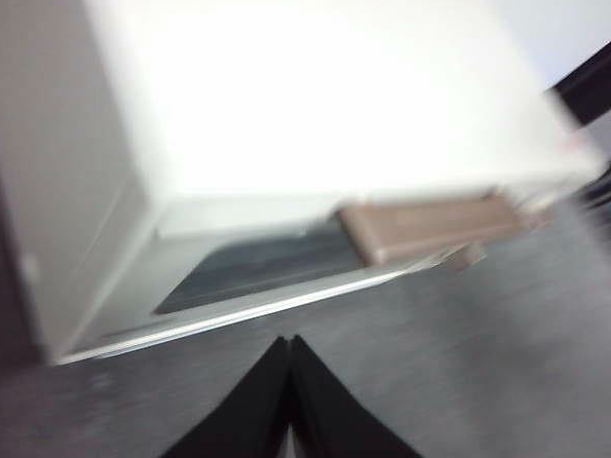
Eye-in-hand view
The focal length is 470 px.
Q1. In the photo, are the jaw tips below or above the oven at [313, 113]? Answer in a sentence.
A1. The jaw tips appear below the oven at [313, 113] in the photo.

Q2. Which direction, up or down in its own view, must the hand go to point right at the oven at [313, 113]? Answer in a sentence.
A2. In image space, the end effector points at the oven at [313, 113] after moving up.

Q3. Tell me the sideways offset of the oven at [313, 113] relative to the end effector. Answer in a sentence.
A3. For the fingers to line up with the oven at [313, 113], the hand should shift 0.8cm to the right.

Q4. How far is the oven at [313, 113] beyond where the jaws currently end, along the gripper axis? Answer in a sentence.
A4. The approach-axis offset between the TCP and the oven at [313, 113] is 7.1cm.

